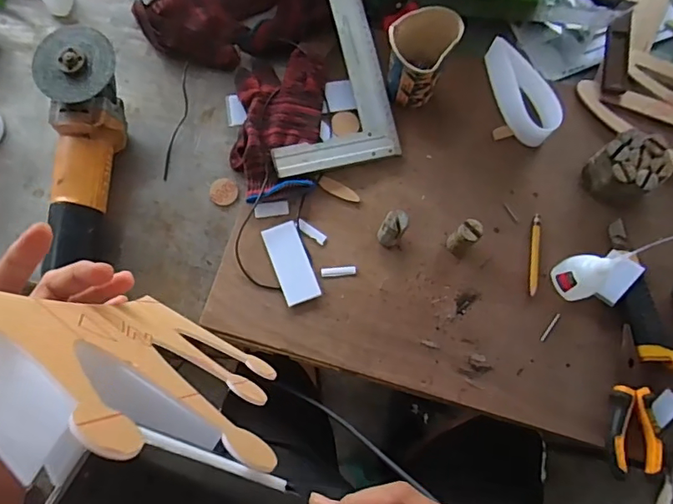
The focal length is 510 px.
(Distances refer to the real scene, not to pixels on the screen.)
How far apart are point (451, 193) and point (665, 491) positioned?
0.382 meters

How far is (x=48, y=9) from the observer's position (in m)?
0.647

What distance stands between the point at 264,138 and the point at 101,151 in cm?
17.9

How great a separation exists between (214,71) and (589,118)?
459 millimetres

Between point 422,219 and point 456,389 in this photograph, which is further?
point 422,219

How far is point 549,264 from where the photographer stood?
0.584m

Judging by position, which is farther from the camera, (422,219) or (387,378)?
(422,219)

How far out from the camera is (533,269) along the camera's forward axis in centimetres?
58.5

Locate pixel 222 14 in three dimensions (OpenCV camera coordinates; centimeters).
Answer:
(-14.5, -29.8, 66.3)

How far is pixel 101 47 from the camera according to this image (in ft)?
1.800

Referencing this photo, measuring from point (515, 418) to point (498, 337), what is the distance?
8.8 cm

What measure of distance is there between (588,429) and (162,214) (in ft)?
1.730

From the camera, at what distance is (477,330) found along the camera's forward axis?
0.569 meters

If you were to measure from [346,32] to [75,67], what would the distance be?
0.304m

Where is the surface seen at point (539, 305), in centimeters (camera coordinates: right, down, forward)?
(22.6, 6.2, 57.6)

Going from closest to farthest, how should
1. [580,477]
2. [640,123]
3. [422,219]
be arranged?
[422,219] → [640,123] → [580,477]

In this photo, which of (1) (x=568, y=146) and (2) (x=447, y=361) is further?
(1) (x=568, y=146)

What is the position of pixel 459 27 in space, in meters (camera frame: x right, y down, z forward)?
(0.130, -0.237, 0.571)

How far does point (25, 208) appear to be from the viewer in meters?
0.585

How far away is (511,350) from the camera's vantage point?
1.851 feet

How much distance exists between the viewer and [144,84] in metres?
0.647

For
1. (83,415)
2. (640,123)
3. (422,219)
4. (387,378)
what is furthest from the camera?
(640,123)

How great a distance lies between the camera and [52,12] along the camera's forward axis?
2.140 ft
